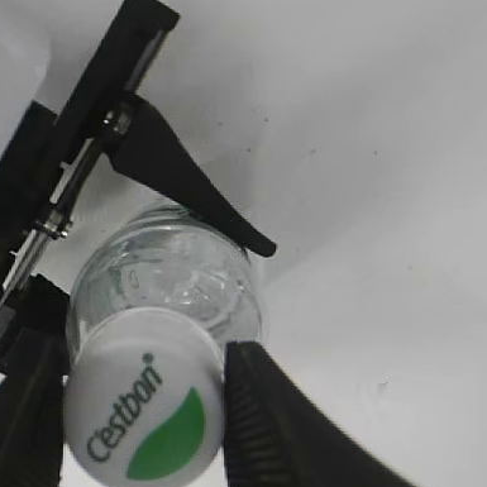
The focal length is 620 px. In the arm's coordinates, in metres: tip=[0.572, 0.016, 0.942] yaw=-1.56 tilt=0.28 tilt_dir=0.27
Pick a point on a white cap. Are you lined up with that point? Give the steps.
White cap: pixel (144, 411)
Where the gripper would land: (146, 389)
Offset right in the picture ≈ 0.000 m
Offset up in the picture ≈ 0.000 m
Picture right, in the arm's axes = (cos(yaw), sin(yaw)) = (cos(-1.56), sin(-1.56)) = (0.011, -1.000)
Picture up, in the arm's axes = (-sin(yaw), cos(yaw)) = (1.000, 0.011)
Move = offset right · picture right + offset up · picture up = 0.000 · (0.011, -1.000) + 0.000 · (1.000, 0.011) = (0.000, 0.000) m
New position = tip + move = (0.572, 0.016) + (0.000, 0.000) = (0.572, 0.016) m
Length of the move = √(0.000² + 0.000²) = 0.000 m
Lined up (within 0.02 m)? 0.000 < 0.02, so yes
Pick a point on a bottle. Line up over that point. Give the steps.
Bottle: pixel (165, 294)
Where the gripper would land: (146, 389)
Offset right in the picture ≈ 0.003 m
Offset up in the picture ≈ 0.010 m
Picture right, in the arm's axes = (cos(yaw), sin(yaw)) = (cos(-1.56), sin(-1.56)) = (0.011, -1.000)
Picture up, in the arm's axes = (-sin(yaw), cos(yaw)) = (1.000, 0.011)
Move = offset right · picture right + offset up · picture up = 0.003 · (0.011, -1.000) + 0.010 · (1.000, 0.011) = (0.010, -0.003) m
New position = tip + move = (0.572, 0.016) + (0.010, -0.003) = (0.582, 0.013) m
Length of the move = √(0.010² + (-0.003)²) = 0.010 m
Lined up before the move (within 0.02 m)? 0.010 < 0.02, so yes
